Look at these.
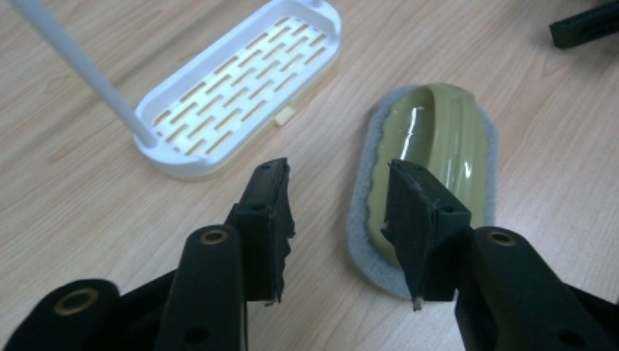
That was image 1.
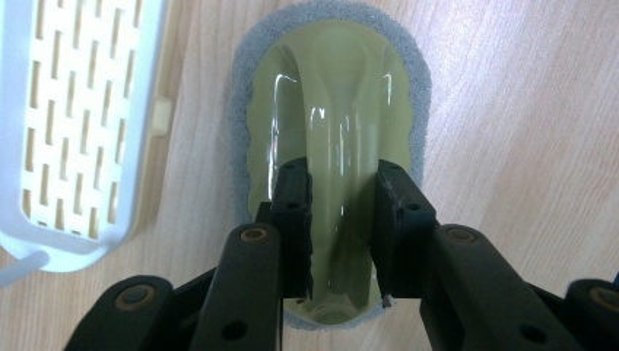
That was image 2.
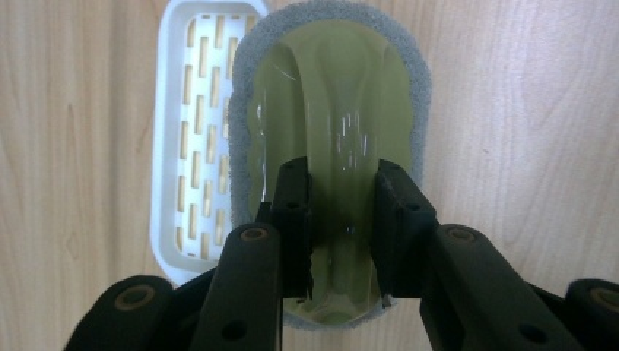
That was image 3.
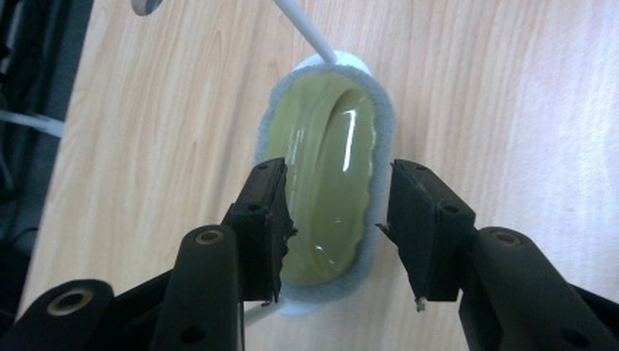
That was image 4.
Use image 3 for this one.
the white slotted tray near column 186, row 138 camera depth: 7.2 inches
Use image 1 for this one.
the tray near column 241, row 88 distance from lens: 8.7 inches
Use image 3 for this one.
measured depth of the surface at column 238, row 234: 2.9 inches
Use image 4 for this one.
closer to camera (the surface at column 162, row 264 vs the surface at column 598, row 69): the surface at column 598, row 69
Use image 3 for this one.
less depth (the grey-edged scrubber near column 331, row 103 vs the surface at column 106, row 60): the grey-edged scrubber near column 331, row 103
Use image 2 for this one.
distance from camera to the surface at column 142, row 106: 5.7 inches
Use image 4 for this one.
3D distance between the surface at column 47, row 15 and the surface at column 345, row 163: 67.5 inches
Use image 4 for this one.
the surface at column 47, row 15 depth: 51.3 inches
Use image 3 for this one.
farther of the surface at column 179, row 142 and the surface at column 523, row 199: the surface at column 179, row 142
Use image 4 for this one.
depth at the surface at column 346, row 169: 6.4 inches
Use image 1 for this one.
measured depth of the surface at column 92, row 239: 7.6 inches
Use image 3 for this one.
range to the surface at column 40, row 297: 9.6 inches
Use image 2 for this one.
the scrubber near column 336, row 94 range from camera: 3.7 inches
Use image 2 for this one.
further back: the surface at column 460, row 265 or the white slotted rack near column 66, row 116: the white slotted rack near column 66, row 116
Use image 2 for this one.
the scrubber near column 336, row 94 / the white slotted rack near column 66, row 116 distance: 5.3 inches
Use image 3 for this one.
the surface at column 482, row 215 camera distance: 6.2 inches
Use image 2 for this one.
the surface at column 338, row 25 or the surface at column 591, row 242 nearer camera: the surface at column 338, row 25
